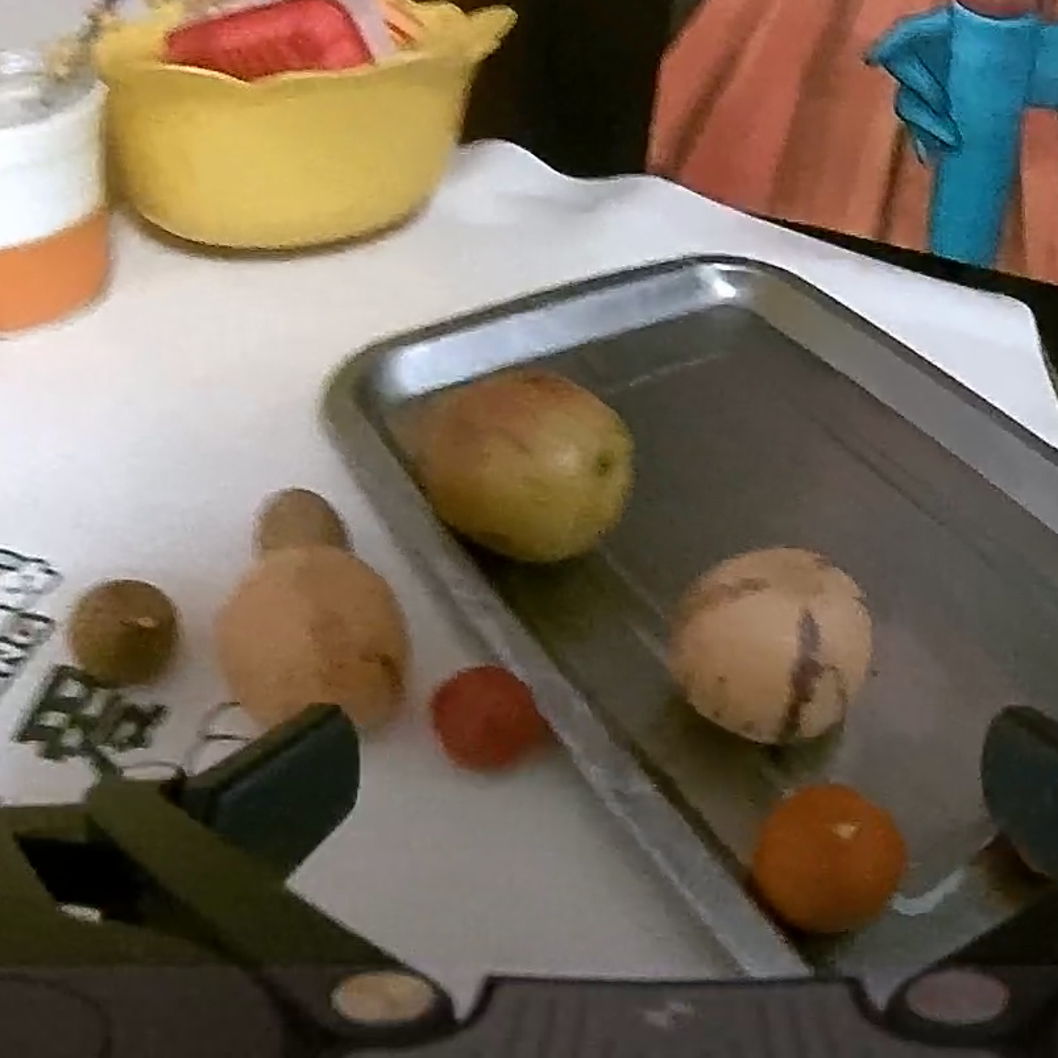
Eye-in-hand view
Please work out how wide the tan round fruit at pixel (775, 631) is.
Roughly 1.8 inches.

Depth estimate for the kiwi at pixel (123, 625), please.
Close to 8.0 inches.

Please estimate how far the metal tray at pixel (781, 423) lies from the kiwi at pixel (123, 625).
Straight line: 9.0 inches.

